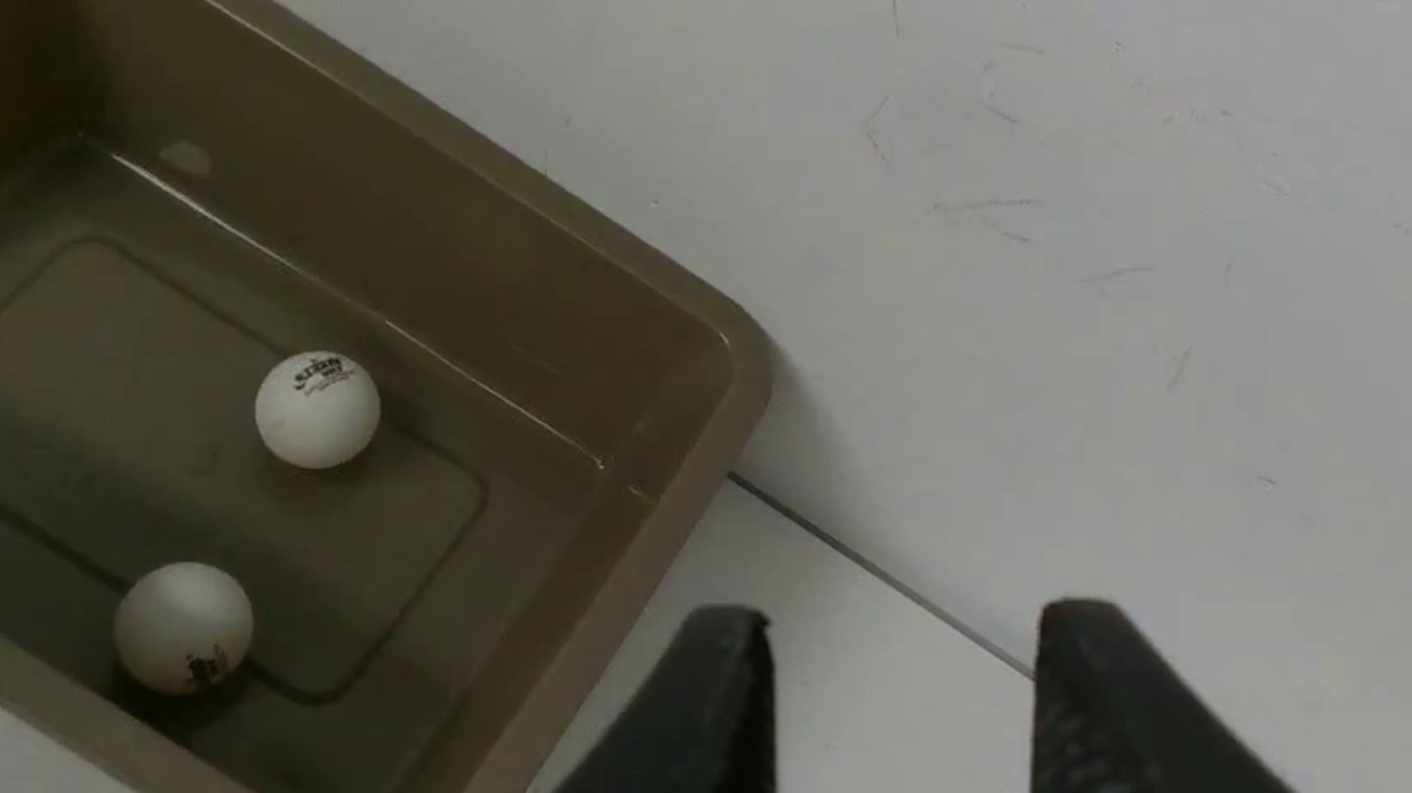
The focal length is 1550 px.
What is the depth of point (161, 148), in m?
0.565
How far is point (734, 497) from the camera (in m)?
0.601
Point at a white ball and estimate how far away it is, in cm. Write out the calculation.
Location: (317, 405)
Endpoints: (256, 410), (379, 410)
Size in the image = 379 - 256 = 123 px
Physical size ≈ 3.9 cm
Depth = focal length · physical size / size in the image = 1550 · 3.9 / 123 = 49.1 cm
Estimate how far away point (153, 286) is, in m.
0.552
